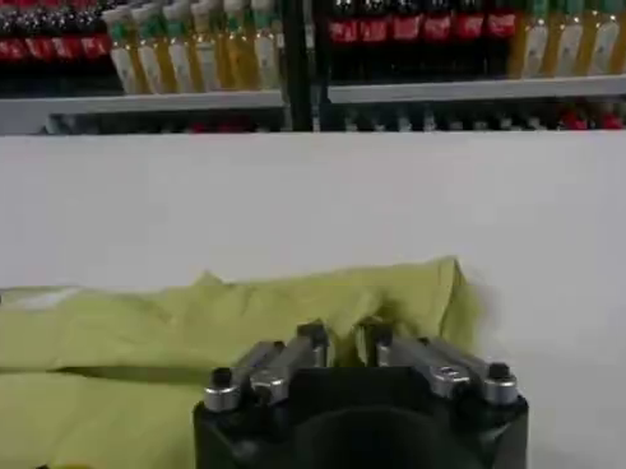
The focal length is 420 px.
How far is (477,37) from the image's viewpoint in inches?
37.41

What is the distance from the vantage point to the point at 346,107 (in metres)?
1.15

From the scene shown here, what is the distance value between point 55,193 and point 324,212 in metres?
0.30

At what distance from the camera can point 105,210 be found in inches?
16.78

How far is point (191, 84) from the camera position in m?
1.08

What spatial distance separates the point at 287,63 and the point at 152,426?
85.1cm

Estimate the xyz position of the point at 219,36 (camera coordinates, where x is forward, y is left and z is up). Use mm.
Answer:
(1037, 223, 477)

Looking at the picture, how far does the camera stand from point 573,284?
280mm

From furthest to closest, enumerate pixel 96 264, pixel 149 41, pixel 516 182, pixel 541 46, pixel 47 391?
pixel 149 41
pixel 541 46
pixel 516 182
pixel 96 264
pixel 47 391

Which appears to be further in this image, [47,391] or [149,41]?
[149,41]

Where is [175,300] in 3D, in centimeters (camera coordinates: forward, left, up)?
(29.5, 9.4, -4.5)

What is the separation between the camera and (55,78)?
44.49 inches

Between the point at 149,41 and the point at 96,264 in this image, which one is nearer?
the point at 96,264

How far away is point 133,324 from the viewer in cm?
27.1

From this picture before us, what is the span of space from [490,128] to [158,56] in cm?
88.4

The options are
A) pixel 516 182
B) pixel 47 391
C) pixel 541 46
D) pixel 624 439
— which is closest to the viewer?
pixel 624 439

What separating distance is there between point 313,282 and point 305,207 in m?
0.12

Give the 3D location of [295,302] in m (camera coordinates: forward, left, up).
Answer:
(0.277, 0.011, -0.045)

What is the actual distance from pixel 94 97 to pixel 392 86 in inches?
29.40

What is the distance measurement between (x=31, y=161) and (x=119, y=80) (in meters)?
0.65

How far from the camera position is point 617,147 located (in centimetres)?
46.6

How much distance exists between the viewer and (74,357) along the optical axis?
256 millimetres

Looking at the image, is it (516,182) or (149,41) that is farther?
(149,41)
